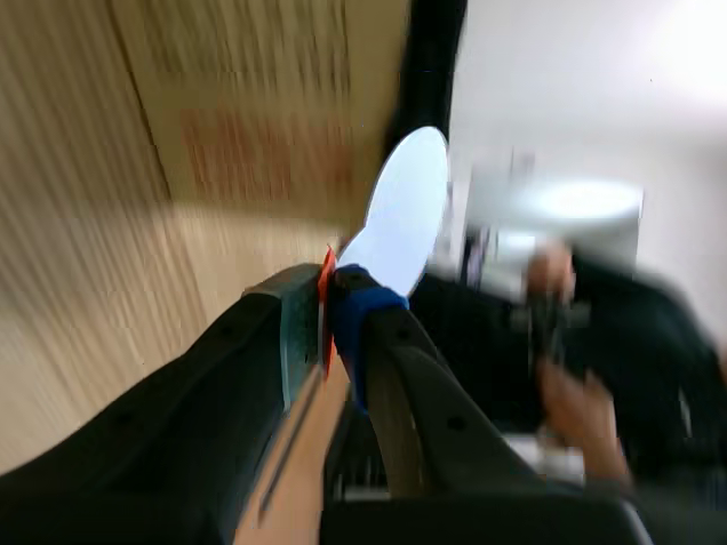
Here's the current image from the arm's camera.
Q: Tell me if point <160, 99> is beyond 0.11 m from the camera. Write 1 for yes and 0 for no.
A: 1
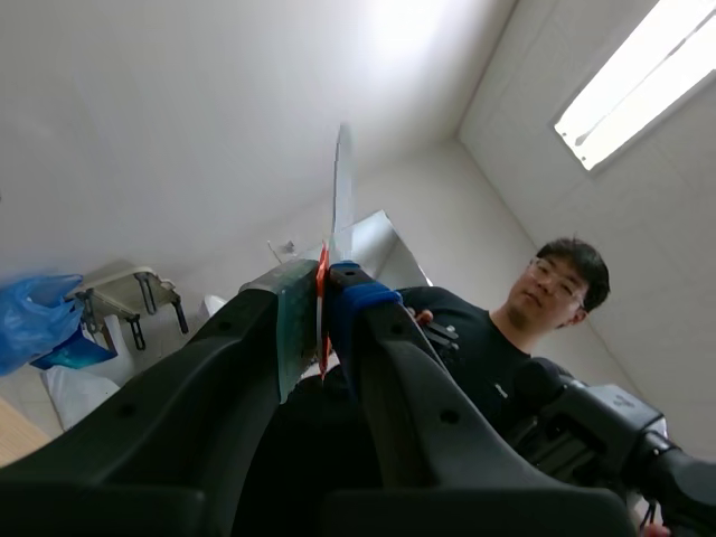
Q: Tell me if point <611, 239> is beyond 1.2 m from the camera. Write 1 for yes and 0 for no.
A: 1
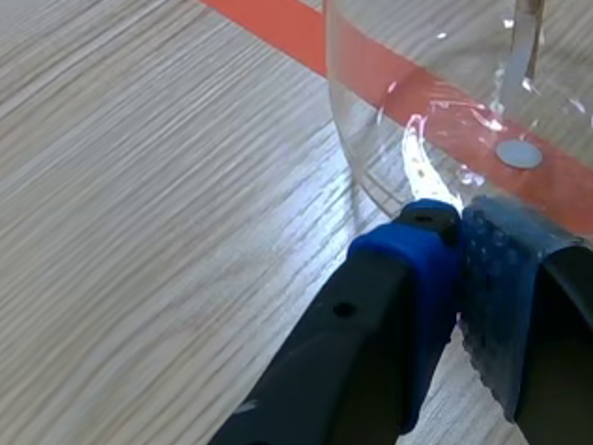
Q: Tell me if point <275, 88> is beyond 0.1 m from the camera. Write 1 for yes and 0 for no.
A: 1
